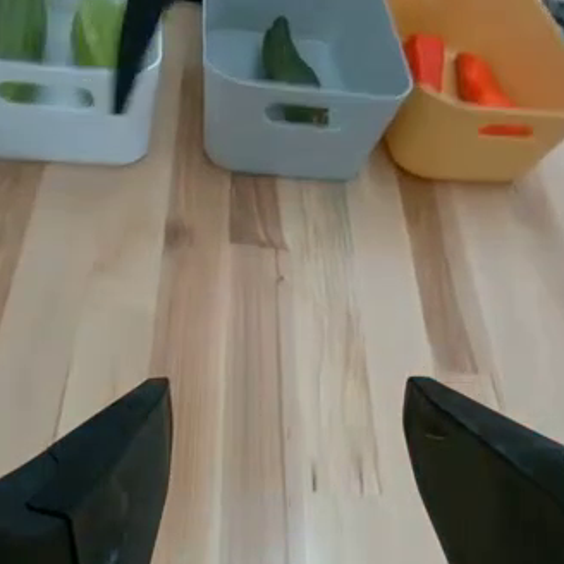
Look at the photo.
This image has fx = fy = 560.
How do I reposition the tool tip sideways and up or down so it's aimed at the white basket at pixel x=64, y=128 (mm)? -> left: 125 mm, up: 40 mm
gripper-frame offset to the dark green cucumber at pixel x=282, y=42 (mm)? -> right: 25 mm, up: 102 mm, forward: 411 mm
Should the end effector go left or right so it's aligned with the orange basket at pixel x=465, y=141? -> right
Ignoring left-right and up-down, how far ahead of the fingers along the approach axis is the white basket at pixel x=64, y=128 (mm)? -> 283 mm
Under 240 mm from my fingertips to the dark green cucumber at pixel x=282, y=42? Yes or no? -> no
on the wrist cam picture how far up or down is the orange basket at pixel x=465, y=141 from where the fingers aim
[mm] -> up: 29 mm
